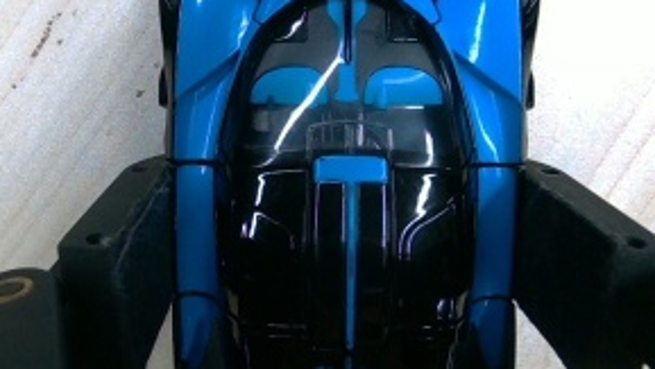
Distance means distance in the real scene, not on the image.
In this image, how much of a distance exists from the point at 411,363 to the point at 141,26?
90 millimetres

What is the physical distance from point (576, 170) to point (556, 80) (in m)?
0.02

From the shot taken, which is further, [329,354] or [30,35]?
[30,35]

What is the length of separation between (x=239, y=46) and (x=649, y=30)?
91mm

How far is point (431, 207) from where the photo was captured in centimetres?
7.5

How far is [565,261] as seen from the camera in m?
0.07

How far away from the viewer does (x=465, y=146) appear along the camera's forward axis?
77 mm

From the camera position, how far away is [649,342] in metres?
0.07

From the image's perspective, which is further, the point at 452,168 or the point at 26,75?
the point at 26,75

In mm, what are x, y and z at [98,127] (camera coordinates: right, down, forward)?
(-54, -13, 111)

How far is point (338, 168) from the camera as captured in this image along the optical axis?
0.07 meters

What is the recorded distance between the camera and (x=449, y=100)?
0.07 metres

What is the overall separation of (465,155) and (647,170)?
2.36 inches

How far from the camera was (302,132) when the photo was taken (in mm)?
73

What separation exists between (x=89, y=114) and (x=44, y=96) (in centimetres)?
1.2

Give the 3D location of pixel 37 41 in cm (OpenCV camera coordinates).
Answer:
(-6.8, -3.3, 10.8)

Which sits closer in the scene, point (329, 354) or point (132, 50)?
point (329, 354)

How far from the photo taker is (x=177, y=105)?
76mm

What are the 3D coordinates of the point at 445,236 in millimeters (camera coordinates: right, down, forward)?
(18, 8, 76)

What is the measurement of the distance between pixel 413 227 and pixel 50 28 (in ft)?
0.31

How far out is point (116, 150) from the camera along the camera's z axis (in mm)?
111
